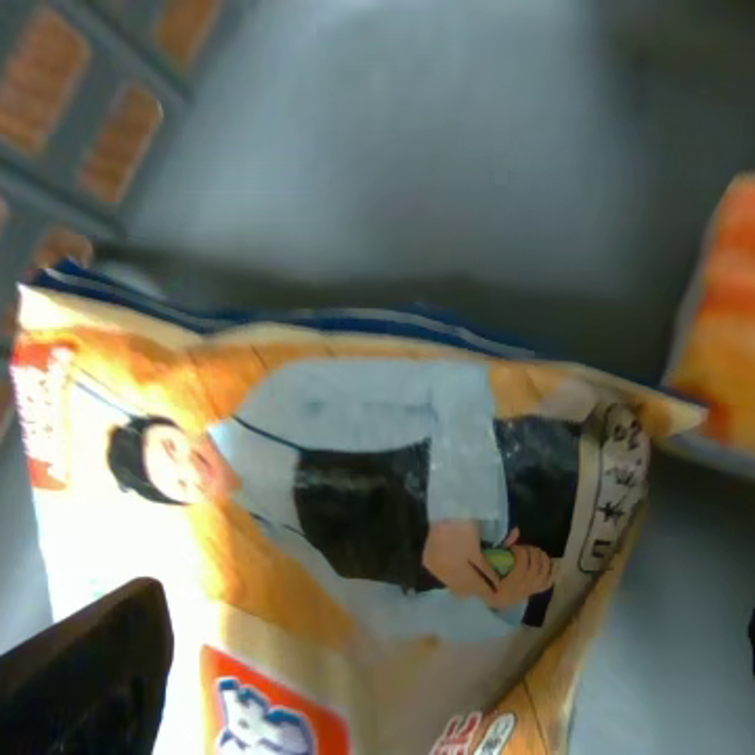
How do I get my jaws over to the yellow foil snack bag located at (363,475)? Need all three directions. left: 12 millimeters, up: 17 millimeters, forward: 11 millimeters
